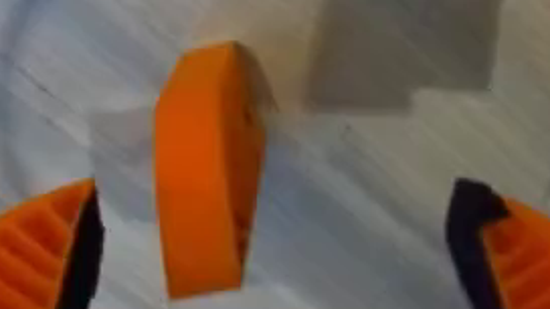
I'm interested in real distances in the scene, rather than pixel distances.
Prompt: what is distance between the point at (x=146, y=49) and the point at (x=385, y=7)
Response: 8.1 cm

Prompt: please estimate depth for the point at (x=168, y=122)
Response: 19.7 cm

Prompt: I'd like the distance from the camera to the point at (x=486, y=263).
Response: 17.3 cm

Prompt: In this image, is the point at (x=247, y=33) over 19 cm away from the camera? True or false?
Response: true

